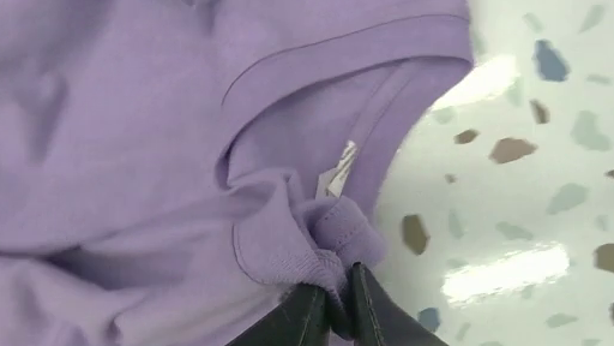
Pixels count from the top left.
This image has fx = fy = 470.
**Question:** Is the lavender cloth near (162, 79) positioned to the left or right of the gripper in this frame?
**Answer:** left

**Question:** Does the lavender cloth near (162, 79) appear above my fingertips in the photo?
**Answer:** yes

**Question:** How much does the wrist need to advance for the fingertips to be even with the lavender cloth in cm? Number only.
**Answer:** 12.0

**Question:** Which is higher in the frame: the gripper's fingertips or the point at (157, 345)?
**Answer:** the gripper's fingertips

